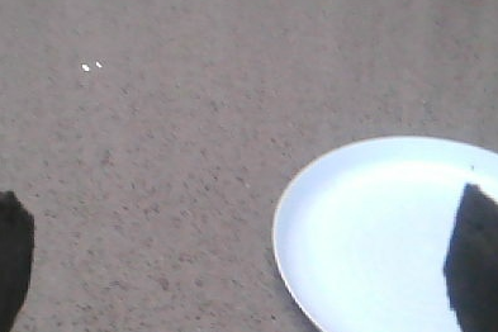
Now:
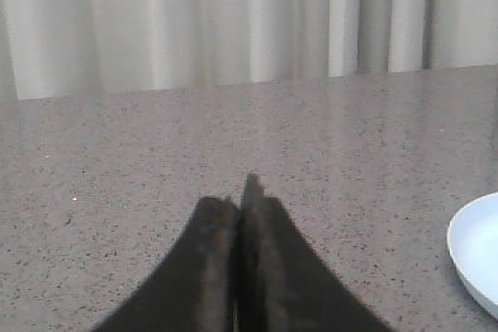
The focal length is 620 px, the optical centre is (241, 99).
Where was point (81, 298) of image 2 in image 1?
[113, 267]
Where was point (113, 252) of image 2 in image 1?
[152, 206]
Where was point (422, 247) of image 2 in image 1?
out of view
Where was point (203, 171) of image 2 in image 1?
[260, 100]
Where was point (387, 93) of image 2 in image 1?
[486, 3]
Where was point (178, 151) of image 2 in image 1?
[232, 70]
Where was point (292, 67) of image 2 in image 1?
out of view
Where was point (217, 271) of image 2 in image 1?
on the gripper
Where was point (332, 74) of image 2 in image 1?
out of view
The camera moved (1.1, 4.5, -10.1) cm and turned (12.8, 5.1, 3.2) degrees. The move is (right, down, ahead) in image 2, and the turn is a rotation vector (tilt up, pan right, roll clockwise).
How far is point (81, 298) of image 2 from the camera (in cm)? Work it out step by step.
Match in image 1: (113, 267)
Lens distortion: small
Corrected for the turn = (113, 267) rotated by (-12.8, -5.1, -3.2) degrees = (54, 444)
Disparity in y = 444 - 298 = 146 px
Pixels from centre = 444 - 99 = 345 px
Depth = (focal length × move down - pixels from centre × move ahead) / disparity = (620 × 4.5 - 345 × (-10.1)) / 146 = (2790 - (-3484.5)) / 146 = 6274.5 / 146 = 43.0 cm
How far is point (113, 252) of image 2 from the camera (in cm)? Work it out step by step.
Match in image 1: (152, 206)
Lens distortion: small
Corrected for the turn = (152, 206) rotated by (-12.8, -5.1, -3.2) degrees = (97, 367)
Disparity in y = 367 - 252 = 115 px
Pixels from centre = 367 - 99 = 268 px
Depth = (focal length × move down - pixels from centre × move ahead) / disparity = (620 × 4.5 - 268 × (-10.1)) / 115 = (2790 - (-2706.8)) / 115 = 5496.8 / 115 = 47.8 cm
